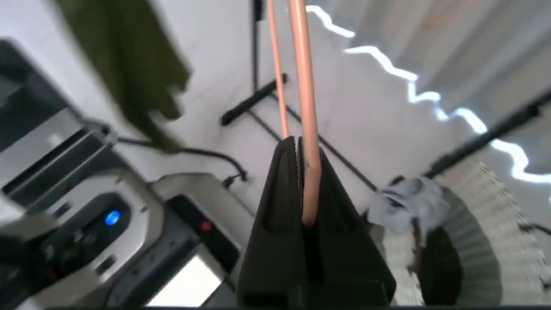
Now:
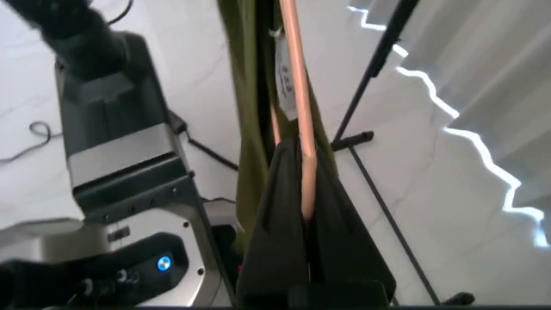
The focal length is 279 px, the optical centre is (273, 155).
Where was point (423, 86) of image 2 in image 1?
[317, 19]
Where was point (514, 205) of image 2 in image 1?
[416, 94]
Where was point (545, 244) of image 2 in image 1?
[444, 117]
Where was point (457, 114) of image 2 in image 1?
[353, 34]
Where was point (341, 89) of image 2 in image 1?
[246, 43]
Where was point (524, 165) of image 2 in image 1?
[413, 59]
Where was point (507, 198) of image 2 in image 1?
[410, 91]
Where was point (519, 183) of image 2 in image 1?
[416, 76]
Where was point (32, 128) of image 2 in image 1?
out of view
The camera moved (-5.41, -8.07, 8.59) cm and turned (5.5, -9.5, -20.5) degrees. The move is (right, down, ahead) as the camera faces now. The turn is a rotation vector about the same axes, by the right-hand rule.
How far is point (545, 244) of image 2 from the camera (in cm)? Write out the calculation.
In image 1: (444, 117)
Lens distortion: too large to triangulate
Estimated depth ≈ 107.5 cm
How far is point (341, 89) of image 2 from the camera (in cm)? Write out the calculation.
In image 1: (246, 43)
Lens distortion: small
Without the rotation = (246, 43) rotated by (-5.5, 9.5, 20.5) degrees = (327, 78)
Disparity in x = 327 - 341 = -14 px
Pixels from centre = 327 - 273 = 54 px
Depth = (focal length × move right - pixels from centre × move ahead) / disparity = (279 × (-5.41) - 54 × 8.59) / (-14) = (-1509.39 - 463.86) / (-14) = -1973.25 / (-14) = 140.9 cm
